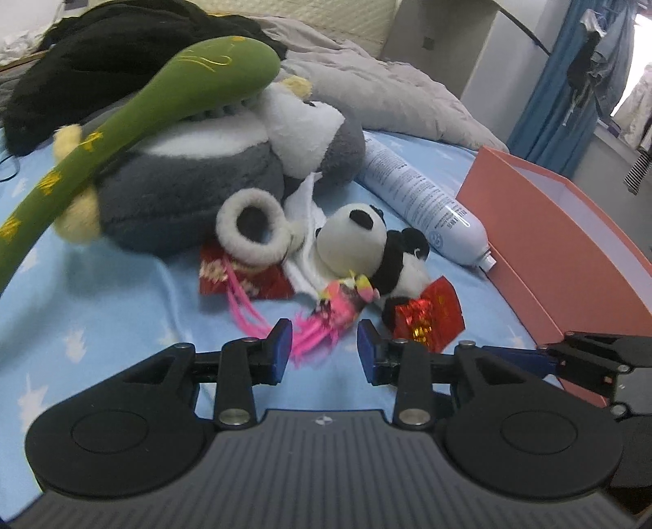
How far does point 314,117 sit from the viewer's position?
26.0 cm

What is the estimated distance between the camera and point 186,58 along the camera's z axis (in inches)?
7.10

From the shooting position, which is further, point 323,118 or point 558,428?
point 323,118

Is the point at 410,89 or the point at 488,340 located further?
the point at 410,89

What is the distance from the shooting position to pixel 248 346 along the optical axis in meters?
0.099

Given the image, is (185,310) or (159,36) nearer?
(185,310)

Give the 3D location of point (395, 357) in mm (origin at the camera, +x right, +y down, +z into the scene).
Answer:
(25, 36, 101)

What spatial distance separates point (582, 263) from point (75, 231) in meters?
0.399

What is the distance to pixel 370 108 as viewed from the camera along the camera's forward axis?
1.686ft

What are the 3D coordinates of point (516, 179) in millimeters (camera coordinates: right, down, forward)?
(207, -82, 278)

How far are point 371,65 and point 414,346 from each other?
932 mm

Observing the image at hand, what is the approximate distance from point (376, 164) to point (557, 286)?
0.820 ft

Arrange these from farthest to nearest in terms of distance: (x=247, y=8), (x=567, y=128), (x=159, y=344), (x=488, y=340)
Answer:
(x=567, y=128)
(x=247, y=8)
(x=488, y=340)
(x=159, y=344)

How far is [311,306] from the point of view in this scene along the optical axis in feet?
0.729

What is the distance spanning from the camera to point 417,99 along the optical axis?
56.4cm

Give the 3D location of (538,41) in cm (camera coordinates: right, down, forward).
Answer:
(149.9, -150.7, 132.8)

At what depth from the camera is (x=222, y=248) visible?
0.205 meters

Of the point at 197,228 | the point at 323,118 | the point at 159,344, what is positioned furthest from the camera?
the point at 323,118

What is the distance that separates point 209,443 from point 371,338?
0.077 metres

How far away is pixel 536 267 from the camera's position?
25.9 cm

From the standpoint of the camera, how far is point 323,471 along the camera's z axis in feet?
0.146

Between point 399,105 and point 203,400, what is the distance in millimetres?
581

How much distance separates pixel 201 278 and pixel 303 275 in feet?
0.251
